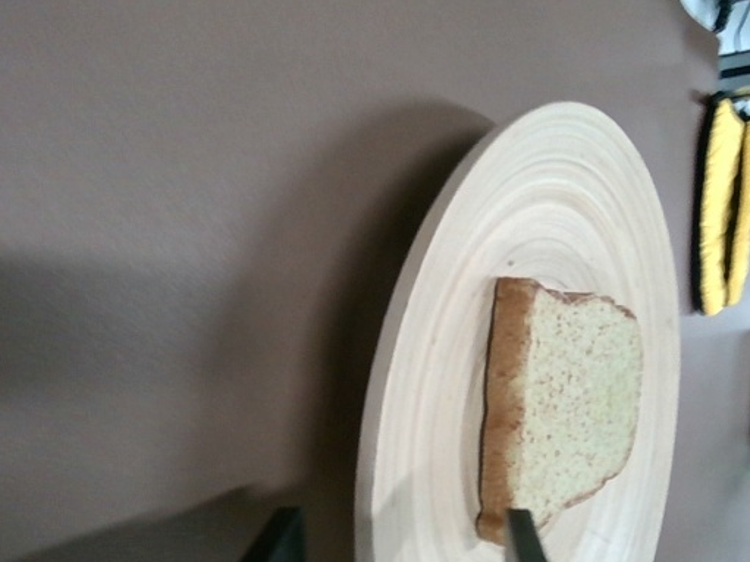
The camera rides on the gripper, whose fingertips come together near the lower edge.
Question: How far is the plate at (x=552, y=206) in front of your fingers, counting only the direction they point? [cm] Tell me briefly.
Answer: 11.6 cm ahead.

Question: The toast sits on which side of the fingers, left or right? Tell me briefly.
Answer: Right, as far as I can tell.

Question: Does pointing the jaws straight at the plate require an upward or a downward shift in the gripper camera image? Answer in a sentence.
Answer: The gripper should go up.

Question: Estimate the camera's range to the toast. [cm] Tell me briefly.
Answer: Depth: 28.1 cm.

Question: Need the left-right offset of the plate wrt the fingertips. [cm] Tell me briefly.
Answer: 6.4 cm to the right.

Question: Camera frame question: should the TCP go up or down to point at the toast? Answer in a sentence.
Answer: That's a move up.

